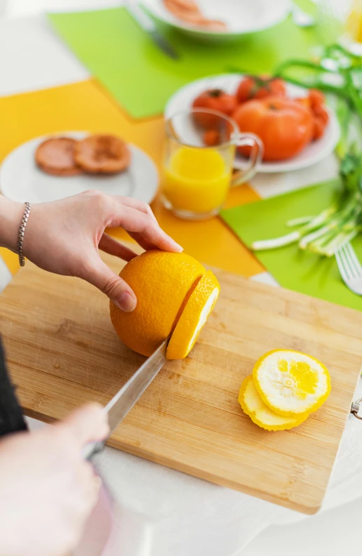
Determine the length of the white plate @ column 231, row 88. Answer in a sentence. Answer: The longest side of the white plate @ column 231, row 88 is approximately 7.4 in.
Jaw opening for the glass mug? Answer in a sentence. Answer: The width across the glass mug works out to 4.5 in.
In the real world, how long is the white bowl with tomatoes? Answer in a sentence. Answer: In real life, the white bowl with tomatoes is about 7.2 in long.
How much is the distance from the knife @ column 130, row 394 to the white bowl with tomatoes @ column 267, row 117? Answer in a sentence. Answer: The 3D distance between the knife @ column 130, row 394 and the white bowl with tomatoes @ column 267, row 117 comes to 15.2 in.
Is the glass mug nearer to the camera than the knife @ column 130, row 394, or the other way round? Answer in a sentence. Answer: Of the knife @ column 130, row 394 and the glass mug, the lower depth value goes to the knife.
